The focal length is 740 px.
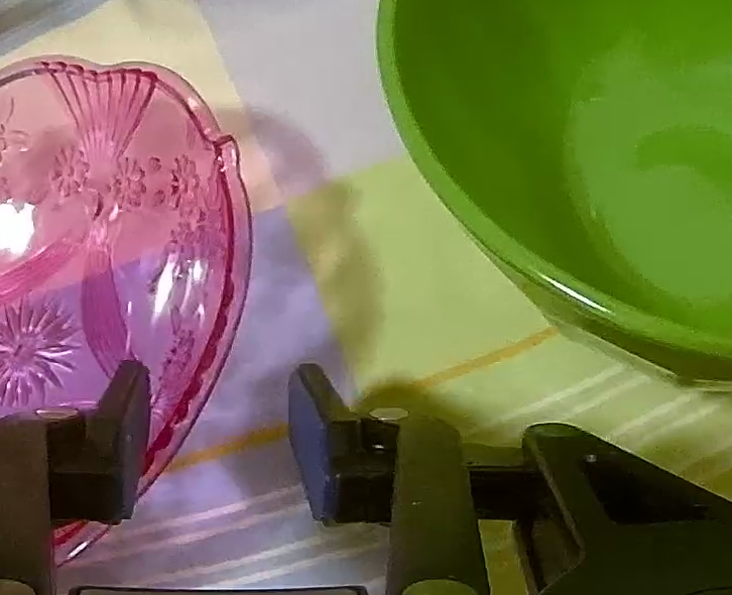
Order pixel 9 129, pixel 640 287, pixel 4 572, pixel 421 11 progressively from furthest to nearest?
pixel 9 129, pixel 640 287, pixel 421 11, pixel 4 572

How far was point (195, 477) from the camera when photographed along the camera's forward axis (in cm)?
19.6

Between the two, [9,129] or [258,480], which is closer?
[258,480]

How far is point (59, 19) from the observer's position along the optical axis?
1.028ft

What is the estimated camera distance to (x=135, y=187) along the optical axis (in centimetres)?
21.1

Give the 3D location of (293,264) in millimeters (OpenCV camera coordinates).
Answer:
(-21, -10, 221)

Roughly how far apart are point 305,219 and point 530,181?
0.075 metres

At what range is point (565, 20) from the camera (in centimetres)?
18.5

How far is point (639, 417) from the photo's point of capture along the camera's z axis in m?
0.177

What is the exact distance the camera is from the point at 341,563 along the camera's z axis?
176 millimetres

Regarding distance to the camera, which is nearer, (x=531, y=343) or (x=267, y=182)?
(x=531, y=343)

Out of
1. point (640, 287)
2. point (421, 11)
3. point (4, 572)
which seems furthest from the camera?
point (640, 287)

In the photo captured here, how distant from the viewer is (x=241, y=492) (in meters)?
0.191

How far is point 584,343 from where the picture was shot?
18.9 cm

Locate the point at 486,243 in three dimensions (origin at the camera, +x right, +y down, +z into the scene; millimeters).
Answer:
(19, -8, 119)

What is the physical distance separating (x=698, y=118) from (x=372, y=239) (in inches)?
3.95

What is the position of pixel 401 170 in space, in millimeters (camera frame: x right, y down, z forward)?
(11, -38, 229)

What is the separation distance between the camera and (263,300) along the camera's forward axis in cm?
21.8

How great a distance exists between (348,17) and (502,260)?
180mm

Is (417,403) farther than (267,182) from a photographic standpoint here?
No

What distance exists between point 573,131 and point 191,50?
0.158m

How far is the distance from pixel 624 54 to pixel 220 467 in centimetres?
15.6
